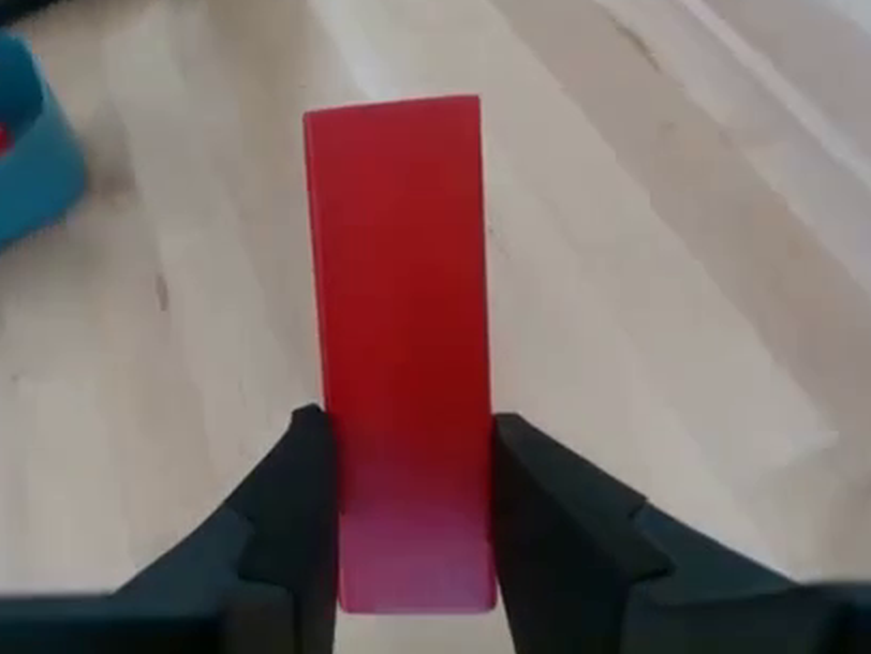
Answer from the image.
Prompt: In the wrist camera image, what side-to-side and up-down translation aligns the tool tip with the red block at (x=397, y=337), in cm? Tell me briefly.
Response: Slide 0.2 cm to the left and 2.1 cm up.

Prompt: Estimate how far from the lens the red block at (x=397, y=337) is. I need it in cm. Tell me briefly.
Response: Looks like 9.8 cm.

